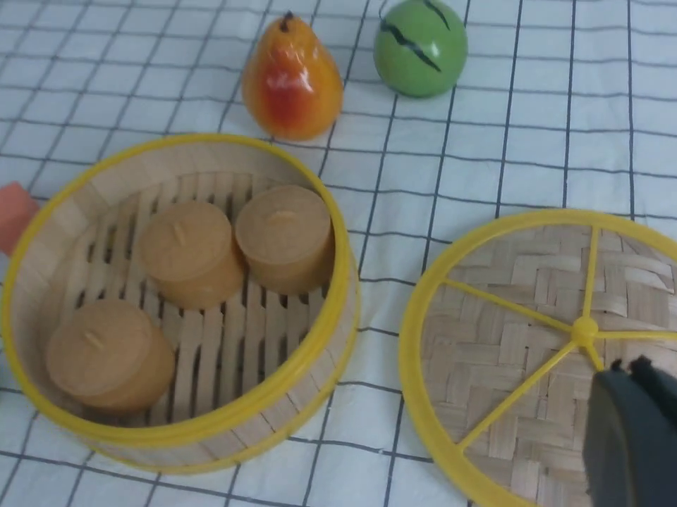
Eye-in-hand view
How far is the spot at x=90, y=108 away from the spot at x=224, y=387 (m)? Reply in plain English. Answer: Straight line: 0.353 m.
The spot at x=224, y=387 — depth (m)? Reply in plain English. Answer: The depth is 0.404 m.
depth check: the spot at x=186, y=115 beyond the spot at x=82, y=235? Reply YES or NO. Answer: YES
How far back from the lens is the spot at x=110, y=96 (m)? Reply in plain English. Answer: It's roughly 0.629 m from the lens.
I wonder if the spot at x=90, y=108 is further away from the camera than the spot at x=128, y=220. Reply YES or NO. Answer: YES
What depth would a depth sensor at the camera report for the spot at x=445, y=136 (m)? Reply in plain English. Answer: It's 0.523 m away.
